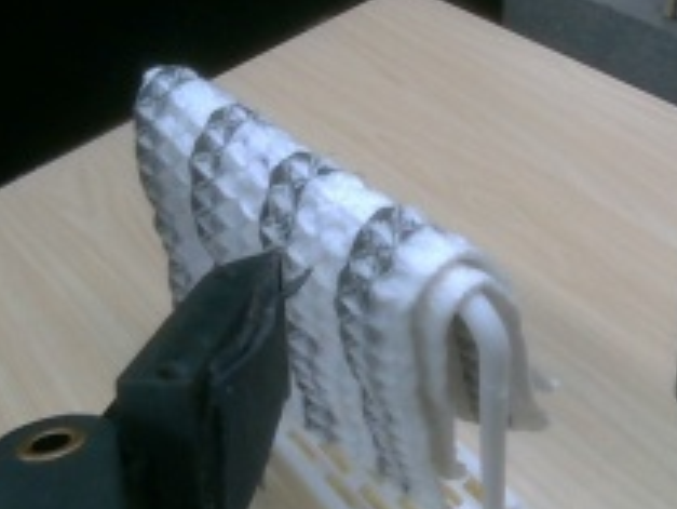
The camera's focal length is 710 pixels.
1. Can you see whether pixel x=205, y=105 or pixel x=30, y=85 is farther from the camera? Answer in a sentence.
Pixel x=30, y=85 lies farther out.
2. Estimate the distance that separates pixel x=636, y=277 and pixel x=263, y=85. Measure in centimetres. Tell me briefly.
Roughly 33.1 cm.
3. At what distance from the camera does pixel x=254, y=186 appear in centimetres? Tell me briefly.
19.9 cm.
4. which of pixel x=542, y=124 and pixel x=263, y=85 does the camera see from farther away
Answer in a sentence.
Pixel x=263, y=85 is further away.
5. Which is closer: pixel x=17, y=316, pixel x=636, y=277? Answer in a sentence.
That's pixel x=636, y=277.
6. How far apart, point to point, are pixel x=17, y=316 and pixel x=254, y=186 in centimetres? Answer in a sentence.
It comes to 30.6 cm.
